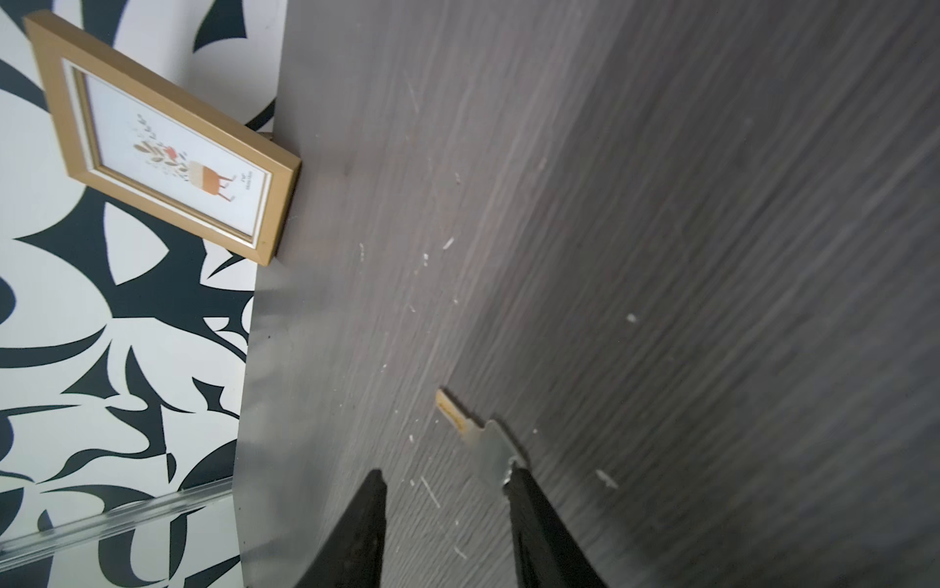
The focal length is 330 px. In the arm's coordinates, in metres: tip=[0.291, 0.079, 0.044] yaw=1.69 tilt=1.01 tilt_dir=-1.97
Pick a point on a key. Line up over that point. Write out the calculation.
Key: at (470, 432)
Going straight down, the gripper lands at: (524, 450)
Offset right in the picture ≈ -0.027 m
Offset up in the picture ≈ -0.003 m
Picture right, in the arm's axes = (cos(yaw), sin(yaw)) = (cos(1.69), sin(1.69)) = (-0.119, 0.993)
Picture up, in the arm's axes = (-sin(yaw), cos(yaw)) = (-0.993, -0.119)
Move = offset right * picture right + offset up * picture up = -0.027 * (-0.119, 0.993) + (-0.003) * (-0.993, -0.119) = (0.006, -0.026) m
Goal = tip + move = (0.291, 0.079) + (0.006, -0.026) = (0.297, 0.053) m
Distance to move = sqrt(0.006^2 + (-0.026)^2) = 0.027 m
Lined up to begin with (within 0.02 m)? 0.027 >= 0.02, so no
